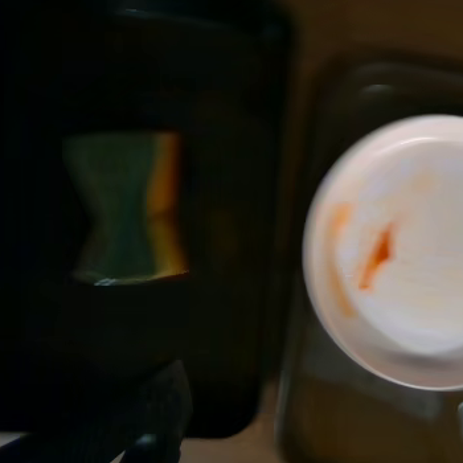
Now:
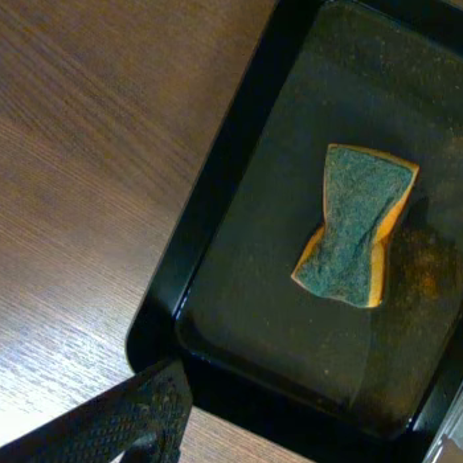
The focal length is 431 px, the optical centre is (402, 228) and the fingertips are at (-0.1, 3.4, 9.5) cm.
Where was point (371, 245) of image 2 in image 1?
[144, 220]
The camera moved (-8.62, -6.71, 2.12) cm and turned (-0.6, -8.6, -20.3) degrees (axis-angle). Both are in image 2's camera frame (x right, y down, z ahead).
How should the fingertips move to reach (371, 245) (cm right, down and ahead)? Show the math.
Same point in image 1: (144, 220)
Lens distortion: small
With the camera's turn undone = (144, 220) rotated by (0.6, 8.6, 20.3) degrees = (242, 144)
Parallax in x = 242 - 371 = -129 px
Pixels from centre = 242 - 402 = -160 px
Depth = (focal length * move right - pixels from centre * move ahead) / parallax = (431 * (-8.62) - (-160) * 2.12) / (-129) = (-3715.22 - (-339.2)) / (-129) = -3376.02 / (-129) = 26.2 cm
Right of the camera = (x - centre x) * depth / focal length = (371 - 402) * 26.2 / 431 = -1.9 cm
Down from the camera = (y - centre y) * depth / focal length = (245 - 228) * 26.2 / 431 = 1.0 cm
Offset = (right, down, depth) - fingertips = (-1.9, 1.0, 26.2) - (-0.1, 3.4, 9.5) = (-1.8, -2.4, 16.7) cm
Would the fingertips close on that exact spot? no
